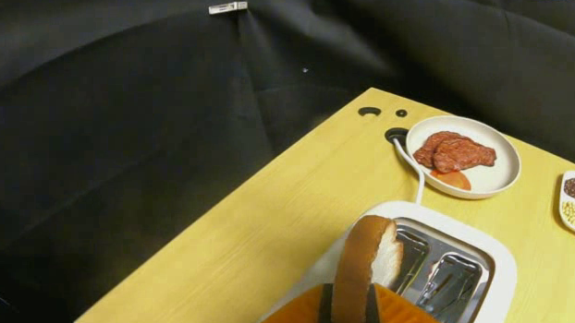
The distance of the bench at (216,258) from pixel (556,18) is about 70 centimetres.
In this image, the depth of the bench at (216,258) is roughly 37 centimetres.
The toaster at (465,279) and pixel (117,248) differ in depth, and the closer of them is the toaster at (465,279).
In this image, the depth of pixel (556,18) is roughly 31 centimetres.
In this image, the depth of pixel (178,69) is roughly 62 centimetres.
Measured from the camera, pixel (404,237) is 18 centimetres away.
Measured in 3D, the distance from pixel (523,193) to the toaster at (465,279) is 34 centimetres.
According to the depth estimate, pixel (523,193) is 37 centimetres from the camera.
